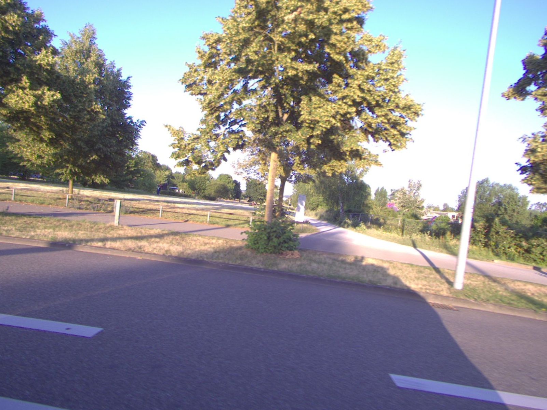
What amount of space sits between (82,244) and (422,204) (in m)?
79.0

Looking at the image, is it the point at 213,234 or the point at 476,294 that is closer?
the point at 476,294

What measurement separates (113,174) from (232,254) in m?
12.5

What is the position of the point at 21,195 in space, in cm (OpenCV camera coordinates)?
(-1409, -53, 1846)

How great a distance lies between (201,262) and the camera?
7711mm

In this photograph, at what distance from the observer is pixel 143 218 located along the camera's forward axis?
16.0 m

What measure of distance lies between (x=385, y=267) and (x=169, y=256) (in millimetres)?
6548

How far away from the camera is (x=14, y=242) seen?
7577 mm

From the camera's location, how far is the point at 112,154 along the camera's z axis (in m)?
17.3

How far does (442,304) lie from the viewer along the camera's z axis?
7.26 metres

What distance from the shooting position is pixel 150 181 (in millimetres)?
63816

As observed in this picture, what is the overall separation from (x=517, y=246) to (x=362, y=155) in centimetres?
1596

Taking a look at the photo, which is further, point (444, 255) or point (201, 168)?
point (444, 255)

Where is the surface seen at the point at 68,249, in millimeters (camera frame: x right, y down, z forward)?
(-4681, 989, 7541)

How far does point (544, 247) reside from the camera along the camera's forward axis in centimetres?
1843

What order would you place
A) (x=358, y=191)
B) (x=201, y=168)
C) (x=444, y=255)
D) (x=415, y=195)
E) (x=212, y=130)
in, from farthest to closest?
(x=415, y=195) → (x=358, y=191) → (x=444, y=255) → (x=212, y=130) → (x=201, y=168)

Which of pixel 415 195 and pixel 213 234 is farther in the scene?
pixel 415 195

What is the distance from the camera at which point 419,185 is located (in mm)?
77492

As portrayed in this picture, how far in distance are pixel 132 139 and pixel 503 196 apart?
82.2m

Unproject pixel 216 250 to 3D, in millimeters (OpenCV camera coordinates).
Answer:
(-1634, 1250, 9559)

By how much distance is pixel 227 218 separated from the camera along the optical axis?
65.6 feet

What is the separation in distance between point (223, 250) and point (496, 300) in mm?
6802

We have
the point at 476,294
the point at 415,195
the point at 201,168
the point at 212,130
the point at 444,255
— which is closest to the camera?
the point at 476,294
